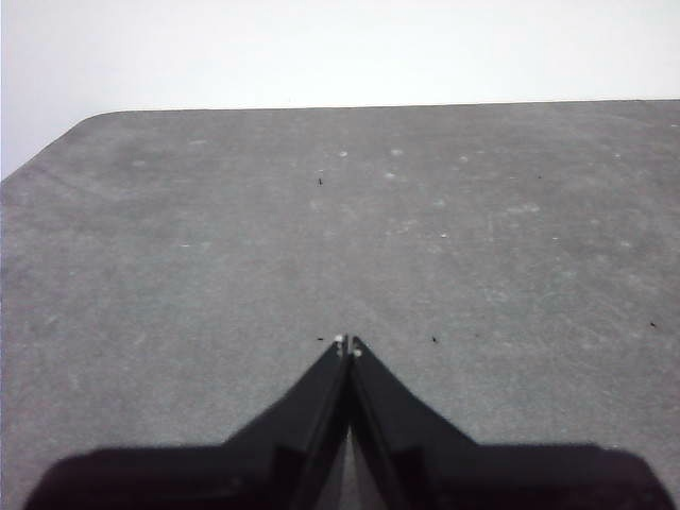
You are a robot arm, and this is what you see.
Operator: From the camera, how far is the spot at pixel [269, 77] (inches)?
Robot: 27.8
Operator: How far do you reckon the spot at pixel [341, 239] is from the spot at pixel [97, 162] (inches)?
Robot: 13.5
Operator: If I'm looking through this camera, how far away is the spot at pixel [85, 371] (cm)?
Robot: 29.1
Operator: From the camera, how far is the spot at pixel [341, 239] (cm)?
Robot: 41.8
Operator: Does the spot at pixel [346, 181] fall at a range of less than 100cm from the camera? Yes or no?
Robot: yes
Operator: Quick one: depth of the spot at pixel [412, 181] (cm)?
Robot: 51.8
